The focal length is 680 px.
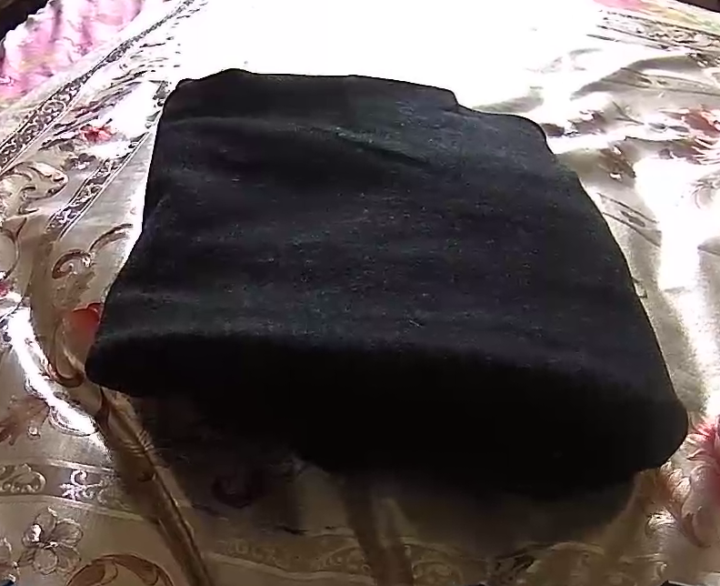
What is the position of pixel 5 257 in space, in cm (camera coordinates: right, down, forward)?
(-19.6, -2.7, 34.7)

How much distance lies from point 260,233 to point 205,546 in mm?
123

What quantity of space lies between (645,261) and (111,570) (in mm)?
311

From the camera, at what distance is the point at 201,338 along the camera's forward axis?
21.7 cm

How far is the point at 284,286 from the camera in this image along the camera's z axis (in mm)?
244

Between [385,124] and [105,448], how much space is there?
0.676 feet

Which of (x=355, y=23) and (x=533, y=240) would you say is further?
(x=355, y=23)

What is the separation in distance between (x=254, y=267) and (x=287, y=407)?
2.19 inches

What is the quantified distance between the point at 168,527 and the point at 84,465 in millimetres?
42

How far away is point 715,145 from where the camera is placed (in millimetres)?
504

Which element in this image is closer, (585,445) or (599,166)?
(585,445)

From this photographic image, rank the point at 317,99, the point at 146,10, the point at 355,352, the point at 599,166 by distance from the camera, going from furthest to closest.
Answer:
the point at 146,10, the point at 599,166, the point at 317,99, the point at 355,352

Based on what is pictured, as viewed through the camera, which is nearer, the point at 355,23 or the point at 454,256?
the point at 454,256

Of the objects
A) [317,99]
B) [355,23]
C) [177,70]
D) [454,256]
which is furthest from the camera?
[355,23]

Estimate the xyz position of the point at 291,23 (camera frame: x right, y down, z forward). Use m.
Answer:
(-0.064, -0.304, 0.717)

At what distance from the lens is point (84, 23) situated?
82.8 cm

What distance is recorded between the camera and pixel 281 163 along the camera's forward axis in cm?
30.2

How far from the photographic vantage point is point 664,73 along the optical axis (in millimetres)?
665

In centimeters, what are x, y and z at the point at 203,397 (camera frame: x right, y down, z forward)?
(-5.3, 3.5, 22.6)

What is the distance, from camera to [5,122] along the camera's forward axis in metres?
0.509

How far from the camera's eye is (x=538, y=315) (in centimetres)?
24.4

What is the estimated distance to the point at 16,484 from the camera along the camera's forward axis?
0.725 feet

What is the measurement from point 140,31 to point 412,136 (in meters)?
0.557
